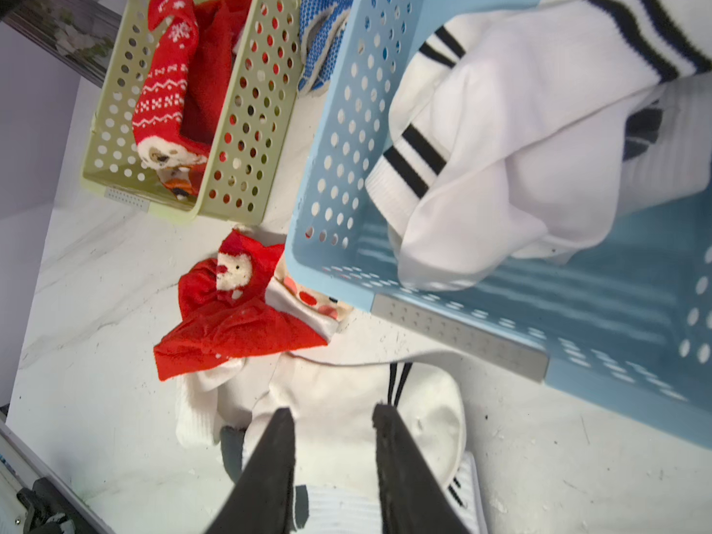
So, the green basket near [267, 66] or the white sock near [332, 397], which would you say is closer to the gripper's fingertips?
white sock
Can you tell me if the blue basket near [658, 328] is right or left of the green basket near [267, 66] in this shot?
right
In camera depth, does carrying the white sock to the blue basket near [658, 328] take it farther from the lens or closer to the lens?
closer
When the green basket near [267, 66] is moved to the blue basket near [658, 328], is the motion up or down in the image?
down
